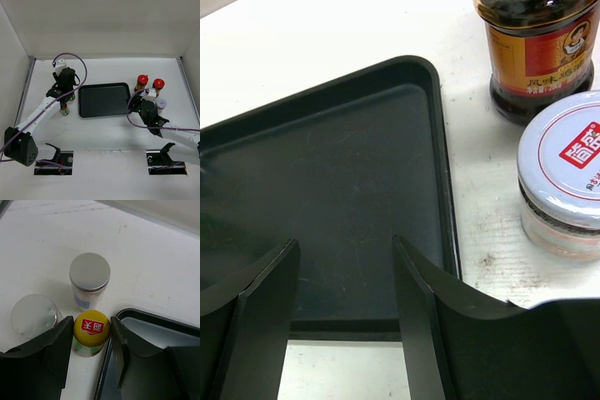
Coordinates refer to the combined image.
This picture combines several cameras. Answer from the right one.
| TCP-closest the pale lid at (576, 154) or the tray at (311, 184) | pale lid |
